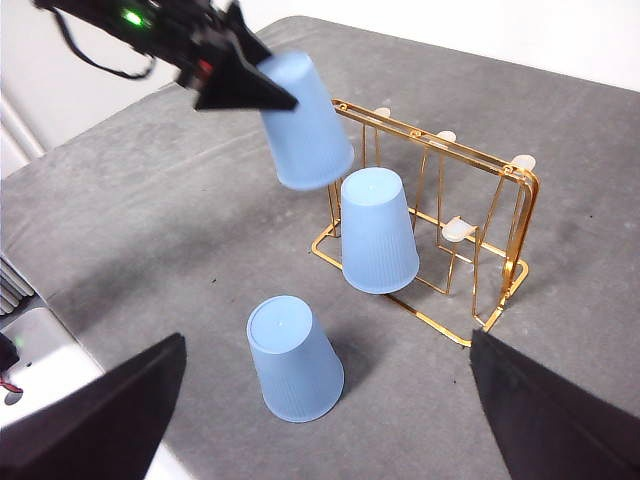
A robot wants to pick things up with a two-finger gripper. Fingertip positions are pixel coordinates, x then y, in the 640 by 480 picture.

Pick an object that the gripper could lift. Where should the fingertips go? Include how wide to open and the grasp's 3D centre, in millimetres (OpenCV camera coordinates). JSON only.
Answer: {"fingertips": [[375, 153], [389, 136]], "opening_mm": 30, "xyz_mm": [54, -94, 452]}

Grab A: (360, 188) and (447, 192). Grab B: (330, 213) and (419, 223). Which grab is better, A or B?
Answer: B

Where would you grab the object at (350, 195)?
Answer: [[332, 222], [418, 213]]

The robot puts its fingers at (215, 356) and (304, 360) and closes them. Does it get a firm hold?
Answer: No

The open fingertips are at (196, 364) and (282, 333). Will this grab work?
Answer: No

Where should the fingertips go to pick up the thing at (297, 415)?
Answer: [[244, 372], [334, 330]]

